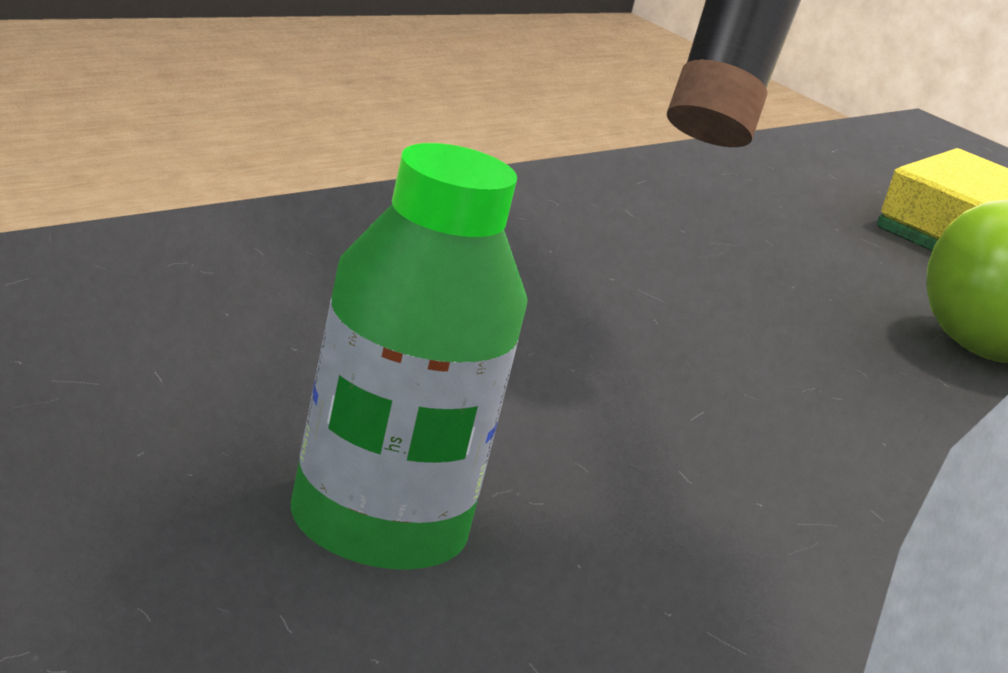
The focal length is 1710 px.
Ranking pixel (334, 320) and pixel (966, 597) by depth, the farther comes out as pixel (334, 320).
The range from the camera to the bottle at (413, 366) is 43.0 cm.
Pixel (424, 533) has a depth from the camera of 45.4 cm.
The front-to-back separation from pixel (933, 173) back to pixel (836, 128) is 14.8 cm.
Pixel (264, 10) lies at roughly 342.9 cm from the camera.
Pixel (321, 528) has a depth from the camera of 45.6 cm.
